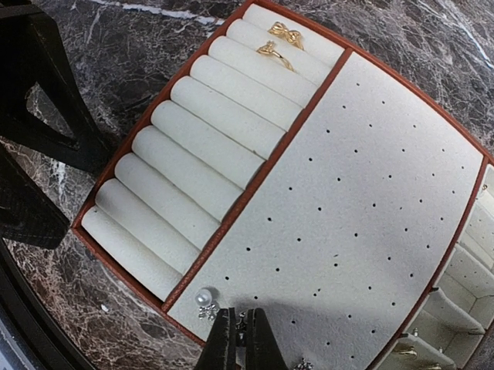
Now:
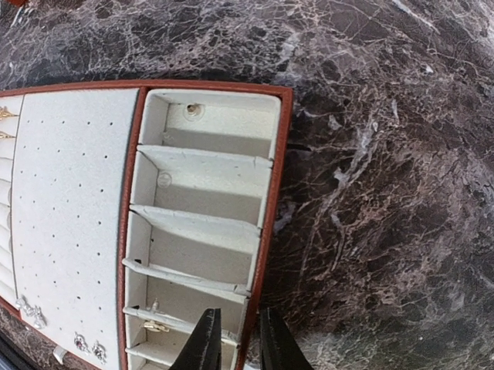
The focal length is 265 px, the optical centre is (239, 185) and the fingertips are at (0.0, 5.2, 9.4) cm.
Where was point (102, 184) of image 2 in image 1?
[445, 214]
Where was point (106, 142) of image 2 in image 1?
[457, 180]
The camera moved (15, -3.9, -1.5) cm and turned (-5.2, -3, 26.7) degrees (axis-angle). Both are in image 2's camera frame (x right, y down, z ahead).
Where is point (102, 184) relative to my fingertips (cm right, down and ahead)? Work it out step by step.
In image 1: (445, 214)
Lens distortion: too large to triangulate
Depth by eye ≈ 10.3 cm
Right of the camera ≈ -5.9 cm
Down from the camera ≈ 0.0 cm
From the fingertips = (right, down, depth) - fingertips = (-5.9, 0.0, 10.3) - (0.0, 5.2, 9.4) = (-5.9, -5.2, 0.9) cm
Between the fingers? no
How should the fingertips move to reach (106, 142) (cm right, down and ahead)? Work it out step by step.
In image 1: (457, 180)
Lens distortion: too large to triangulate
Depth by eye ≈ 10.3 cm
Right of the camera ≈ -5.7 cm
Down from the camera ≈ -1.9 cm
From the fingertips = (right, down, depth) - fingertips = (-5.7, -1.9, 10.3) - (0.0, 5.2, 9.4) = (-5.7, -7.1, 0.9) cm
Between the fingers? no
